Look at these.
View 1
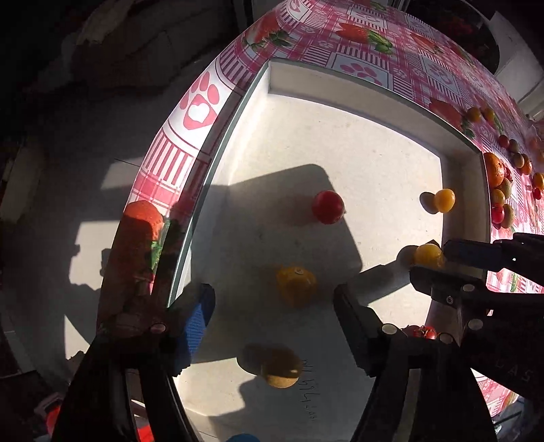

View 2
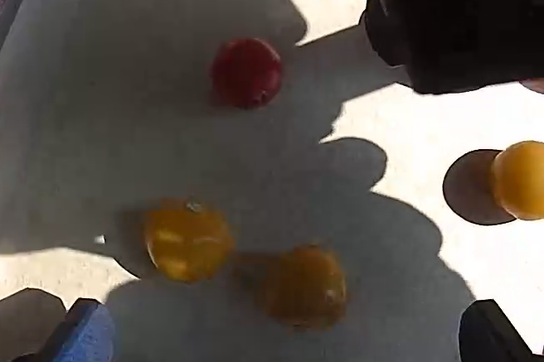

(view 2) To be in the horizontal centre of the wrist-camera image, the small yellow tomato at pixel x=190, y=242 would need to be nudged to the right.
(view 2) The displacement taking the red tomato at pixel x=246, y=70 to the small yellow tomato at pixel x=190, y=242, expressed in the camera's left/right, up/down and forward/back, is 1.3 cm to the left, 4.5 cm down and 1.1 cm back.
